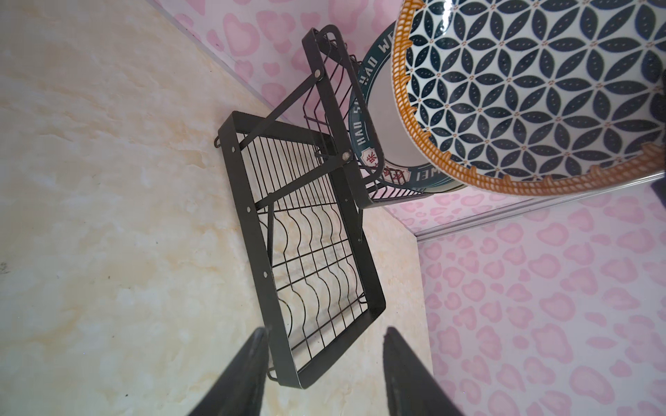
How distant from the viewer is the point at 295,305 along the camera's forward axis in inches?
16.87

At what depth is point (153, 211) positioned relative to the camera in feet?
1.028

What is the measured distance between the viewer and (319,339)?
0.445 m

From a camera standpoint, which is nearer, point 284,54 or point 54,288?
point 54,288

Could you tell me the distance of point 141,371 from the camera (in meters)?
0.258

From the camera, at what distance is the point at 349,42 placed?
467mm

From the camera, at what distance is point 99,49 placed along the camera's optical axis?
327mm

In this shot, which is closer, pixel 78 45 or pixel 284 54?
pixel 78 45

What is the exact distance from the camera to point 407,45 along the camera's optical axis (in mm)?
215

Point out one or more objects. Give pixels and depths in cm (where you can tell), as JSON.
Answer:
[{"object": "raised top basket", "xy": [331, 90], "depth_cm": 25.5}, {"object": "teal-lettered plate", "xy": [358, 120]}]

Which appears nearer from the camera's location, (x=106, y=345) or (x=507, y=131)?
(x=507, y=131)

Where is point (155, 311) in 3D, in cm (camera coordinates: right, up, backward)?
(-20.7, -11.9, -28.3)

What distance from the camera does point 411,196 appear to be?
13.42 inches

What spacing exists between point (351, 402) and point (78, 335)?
44.4 centimetres

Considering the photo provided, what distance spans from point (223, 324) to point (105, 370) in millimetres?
125

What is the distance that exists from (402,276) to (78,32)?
0.865 meters

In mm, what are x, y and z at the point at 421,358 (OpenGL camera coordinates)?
(289, -424, -697)

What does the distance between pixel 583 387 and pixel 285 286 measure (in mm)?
767
